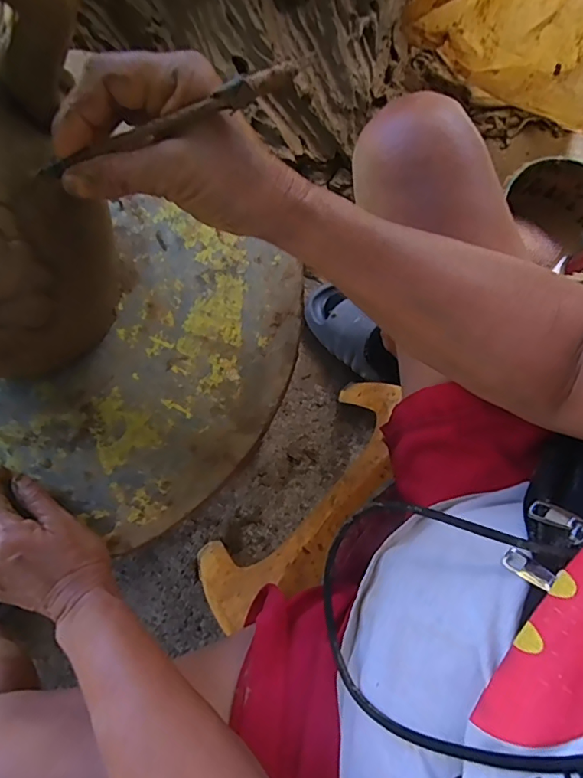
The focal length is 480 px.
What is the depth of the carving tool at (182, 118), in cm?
22.1
